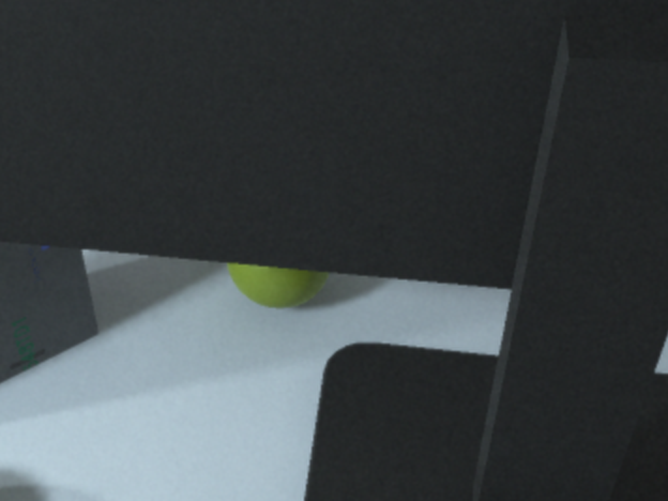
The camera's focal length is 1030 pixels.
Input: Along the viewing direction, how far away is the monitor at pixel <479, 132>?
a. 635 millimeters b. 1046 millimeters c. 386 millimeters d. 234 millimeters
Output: c
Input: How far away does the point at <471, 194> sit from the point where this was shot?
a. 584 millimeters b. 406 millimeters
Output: b
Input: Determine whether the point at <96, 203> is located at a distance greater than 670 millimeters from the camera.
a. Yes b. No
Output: b
